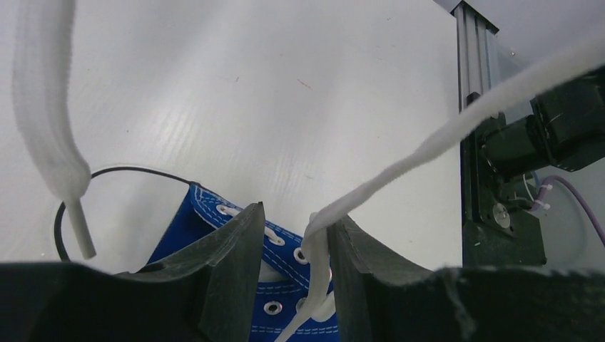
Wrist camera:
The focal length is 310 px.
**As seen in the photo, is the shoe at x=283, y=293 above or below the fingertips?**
In the photo, the shoe at x=283, y=293 is below the fingertips.

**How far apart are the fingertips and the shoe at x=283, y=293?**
Something like 5 centimetres.

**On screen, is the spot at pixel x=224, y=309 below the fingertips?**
Yes.

